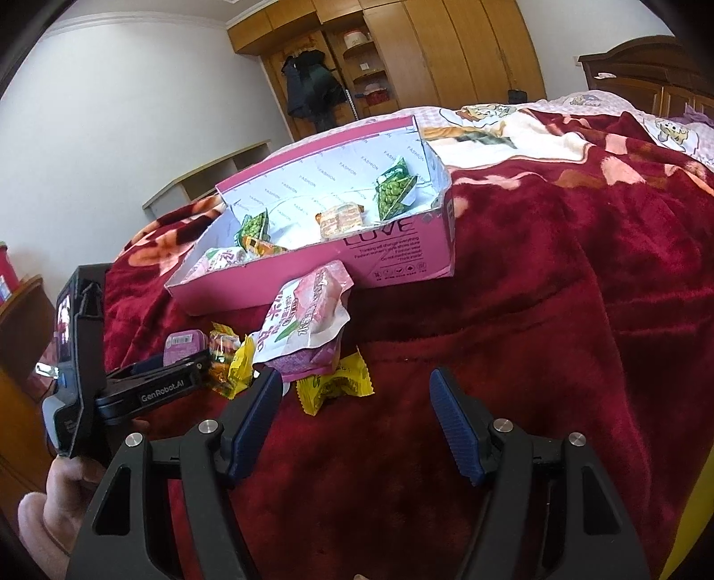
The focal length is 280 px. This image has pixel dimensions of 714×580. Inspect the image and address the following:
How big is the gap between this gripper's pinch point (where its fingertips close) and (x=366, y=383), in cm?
1.4

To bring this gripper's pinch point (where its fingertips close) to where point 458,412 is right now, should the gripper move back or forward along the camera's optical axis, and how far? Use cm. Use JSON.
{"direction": "back", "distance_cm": 4.8}

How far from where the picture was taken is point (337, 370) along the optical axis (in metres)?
0.147

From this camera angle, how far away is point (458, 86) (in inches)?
75.91

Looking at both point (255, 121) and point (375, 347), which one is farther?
point (255, 121)

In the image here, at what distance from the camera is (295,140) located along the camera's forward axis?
308.2 cm

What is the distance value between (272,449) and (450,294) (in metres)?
0.145

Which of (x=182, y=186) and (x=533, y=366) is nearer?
(x=533, y=366)

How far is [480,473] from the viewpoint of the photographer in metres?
0.059

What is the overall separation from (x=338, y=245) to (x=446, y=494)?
5.83 inches

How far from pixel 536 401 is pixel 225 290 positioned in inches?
9.22

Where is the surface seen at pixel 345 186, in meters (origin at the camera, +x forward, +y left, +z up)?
(0.309, 0.015, 0.135)

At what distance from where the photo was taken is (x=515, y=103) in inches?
70.94

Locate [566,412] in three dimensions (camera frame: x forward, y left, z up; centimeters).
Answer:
(8.0, -8.4, -4.5)

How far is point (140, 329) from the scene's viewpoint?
0.263 metres

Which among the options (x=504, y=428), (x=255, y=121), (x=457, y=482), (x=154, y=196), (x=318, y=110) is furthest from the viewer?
(x=318, y=110)

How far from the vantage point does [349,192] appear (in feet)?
1.027

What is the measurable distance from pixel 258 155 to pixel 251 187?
2.018m

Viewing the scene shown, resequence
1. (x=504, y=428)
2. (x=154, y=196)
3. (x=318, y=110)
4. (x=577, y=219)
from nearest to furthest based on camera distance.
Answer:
(x=504, y=428) < (x=577, y=219) < (x=154, y=196) < (x=318, y=110)

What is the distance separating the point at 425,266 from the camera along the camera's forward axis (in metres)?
0.176

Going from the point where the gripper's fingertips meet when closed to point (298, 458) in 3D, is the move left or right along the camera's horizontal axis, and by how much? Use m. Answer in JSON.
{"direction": "left", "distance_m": 0.032}

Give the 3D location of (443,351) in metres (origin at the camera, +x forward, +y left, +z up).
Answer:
(0.144, -0.047, -0.028)

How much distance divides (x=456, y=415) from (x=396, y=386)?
0.060 metres

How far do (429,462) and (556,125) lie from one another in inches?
26.75

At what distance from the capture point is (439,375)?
102 mm

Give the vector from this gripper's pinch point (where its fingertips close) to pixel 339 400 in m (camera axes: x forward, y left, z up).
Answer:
(0.017, 0.012, -0.020)

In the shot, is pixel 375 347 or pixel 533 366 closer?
pixel 533 366
